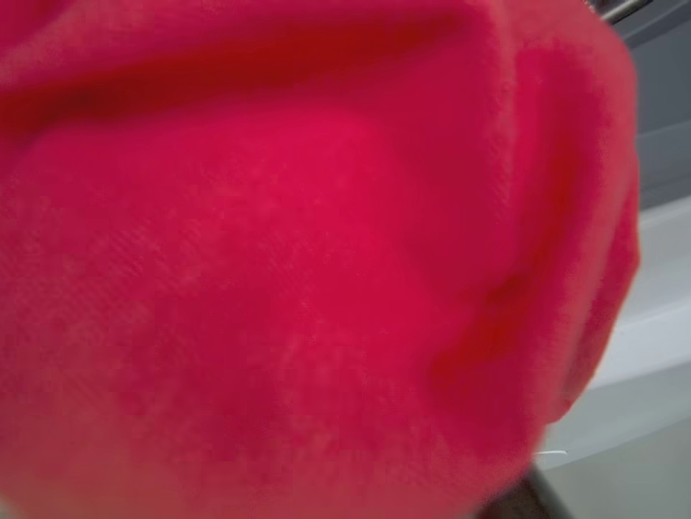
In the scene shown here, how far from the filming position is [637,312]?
0.142 meters

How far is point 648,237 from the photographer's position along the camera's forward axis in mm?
115

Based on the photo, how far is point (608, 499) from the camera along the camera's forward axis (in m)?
0.362

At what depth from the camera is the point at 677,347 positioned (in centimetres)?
14.4

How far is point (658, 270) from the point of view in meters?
0.128

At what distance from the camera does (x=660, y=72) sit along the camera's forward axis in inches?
4.00

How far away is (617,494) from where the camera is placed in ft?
1.195
